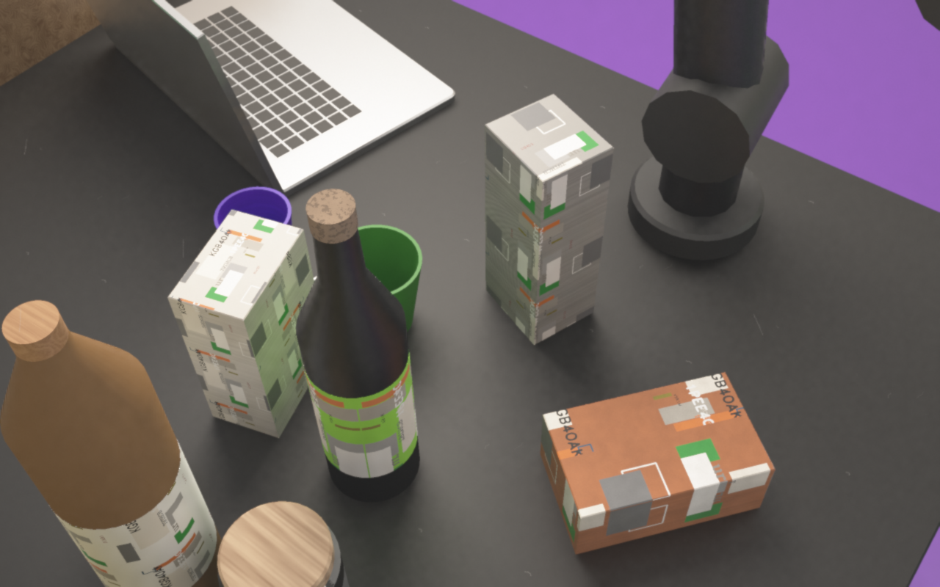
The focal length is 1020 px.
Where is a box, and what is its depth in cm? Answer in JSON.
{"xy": [247, 320], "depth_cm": 74.8}
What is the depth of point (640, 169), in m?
1.019
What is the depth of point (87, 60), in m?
1.202
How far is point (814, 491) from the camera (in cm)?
82.6
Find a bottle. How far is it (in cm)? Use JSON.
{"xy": [356, 360], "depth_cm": 68.1}
